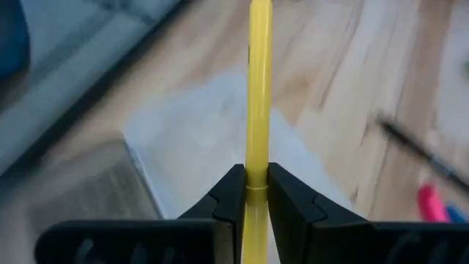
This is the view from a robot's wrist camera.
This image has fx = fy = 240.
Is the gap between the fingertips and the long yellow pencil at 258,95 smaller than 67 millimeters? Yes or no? Yes.
